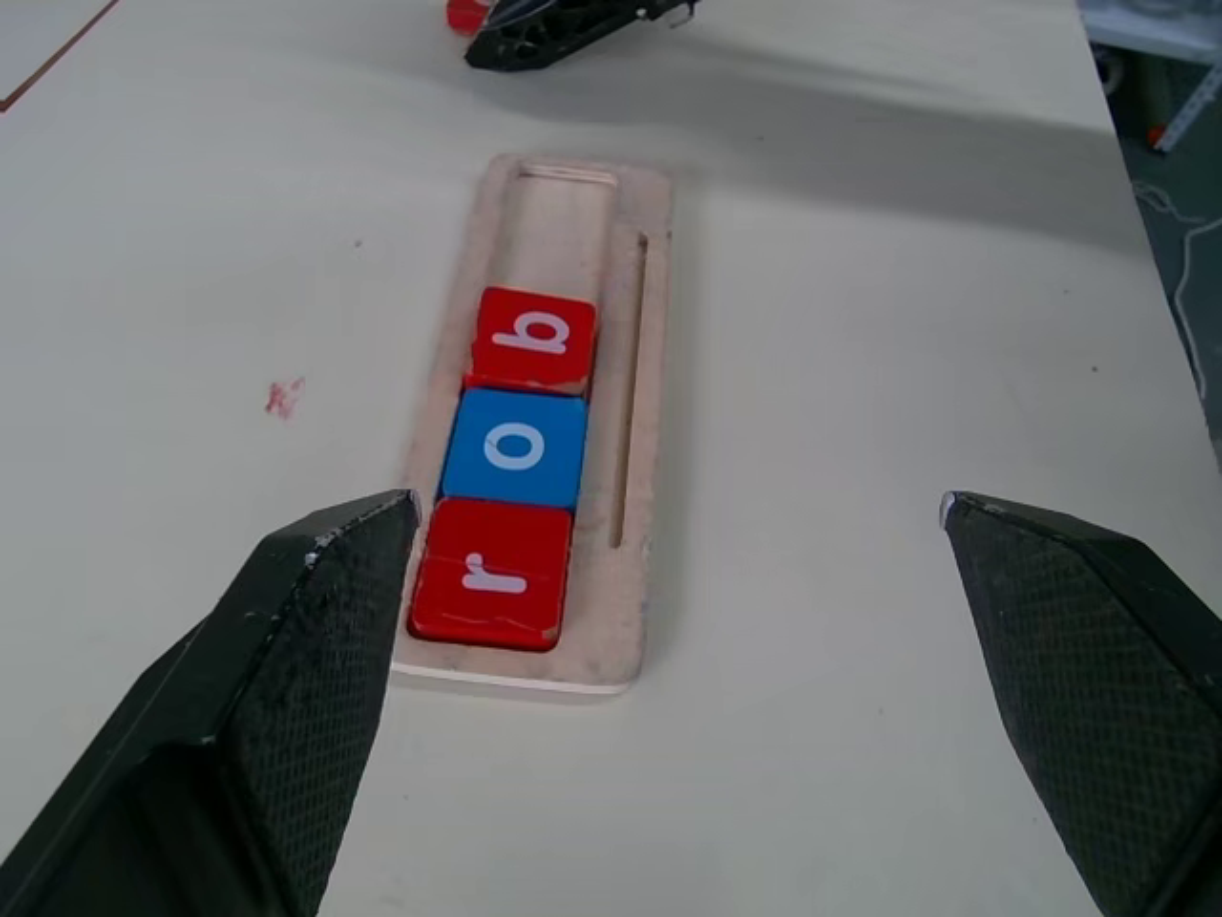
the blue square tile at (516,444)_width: 0.031 m
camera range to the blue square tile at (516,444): 0.178 m
